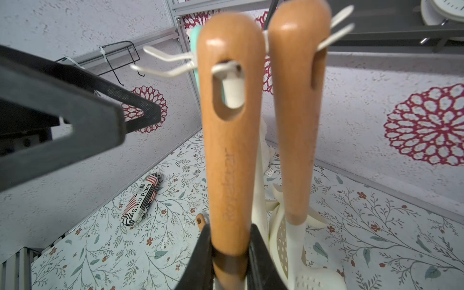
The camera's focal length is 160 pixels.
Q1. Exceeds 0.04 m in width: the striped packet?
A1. Yes

